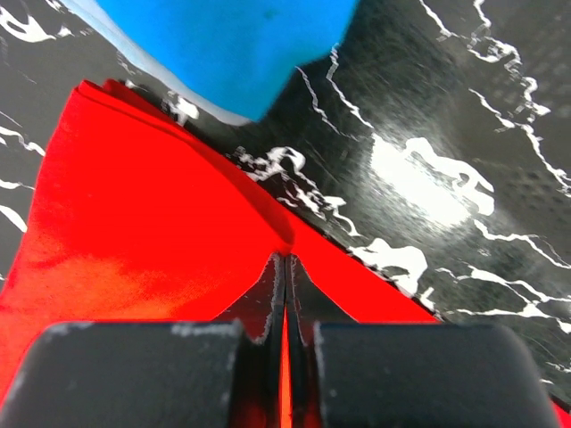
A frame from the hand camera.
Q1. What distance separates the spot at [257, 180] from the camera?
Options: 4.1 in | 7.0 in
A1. 7.0 in

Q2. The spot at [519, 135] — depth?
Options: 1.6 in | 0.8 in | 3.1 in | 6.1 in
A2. 6.1 in

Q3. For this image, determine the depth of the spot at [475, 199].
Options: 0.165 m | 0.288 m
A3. 0.165 m

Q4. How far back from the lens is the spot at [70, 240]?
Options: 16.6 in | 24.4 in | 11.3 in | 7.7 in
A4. 7.7 in

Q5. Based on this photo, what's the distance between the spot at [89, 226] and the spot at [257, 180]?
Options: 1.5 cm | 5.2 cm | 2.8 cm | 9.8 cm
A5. 9.8 cm

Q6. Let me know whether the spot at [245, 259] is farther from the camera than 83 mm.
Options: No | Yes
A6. Yes

